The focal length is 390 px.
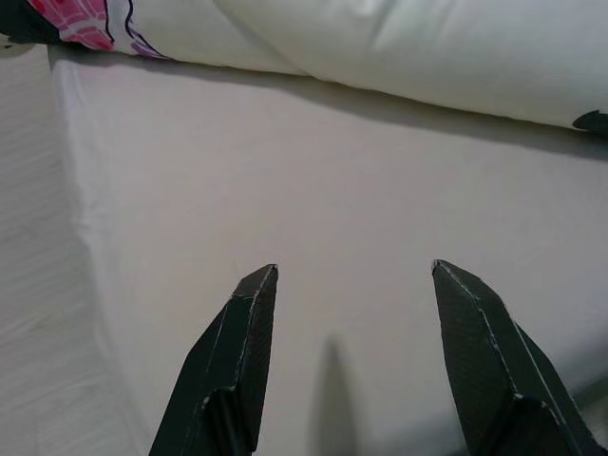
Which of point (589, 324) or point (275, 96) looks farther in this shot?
point (275, 96)

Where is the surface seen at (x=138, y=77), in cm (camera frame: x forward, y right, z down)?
(26.1, -11.6, -10.2)

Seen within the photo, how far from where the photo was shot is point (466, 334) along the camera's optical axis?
85 millimetres

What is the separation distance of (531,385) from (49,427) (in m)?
0.683

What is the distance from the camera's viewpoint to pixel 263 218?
205 mm

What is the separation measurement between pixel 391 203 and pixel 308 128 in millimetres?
68

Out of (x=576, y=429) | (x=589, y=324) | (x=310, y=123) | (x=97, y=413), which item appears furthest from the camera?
(x=97, y=413)

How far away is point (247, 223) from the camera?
204 mm

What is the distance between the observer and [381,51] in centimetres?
18.8

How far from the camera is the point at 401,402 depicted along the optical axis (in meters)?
0.158

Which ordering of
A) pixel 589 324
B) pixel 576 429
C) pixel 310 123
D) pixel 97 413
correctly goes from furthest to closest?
1. pixel 97 413
2. pixel 310 123
3. pixel 589 324
4. pixel 576 429

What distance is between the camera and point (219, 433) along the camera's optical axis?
0.226 feet

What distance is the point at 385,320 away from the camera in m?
0.172

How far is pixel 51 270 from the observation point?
719mm

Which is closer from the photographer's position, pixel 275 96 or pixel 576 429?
pixel 576 429

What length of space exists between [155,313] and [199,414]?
0.455 ft

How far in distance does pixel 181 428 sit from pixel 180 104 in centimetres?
22.3

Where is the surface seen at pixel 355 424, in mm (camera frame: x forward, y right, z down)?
(157, 19, 81)

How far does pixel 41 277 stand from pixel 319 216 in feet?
2.370

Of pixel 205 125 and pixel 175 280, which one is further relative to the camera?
pixel 205 125

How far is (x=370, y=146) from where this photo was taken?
215 millimetres

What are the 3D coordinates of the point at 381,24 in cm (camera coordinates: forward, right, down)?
(18.3, 3.4, -9.6)

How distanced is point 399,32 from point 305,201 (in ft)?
0.306
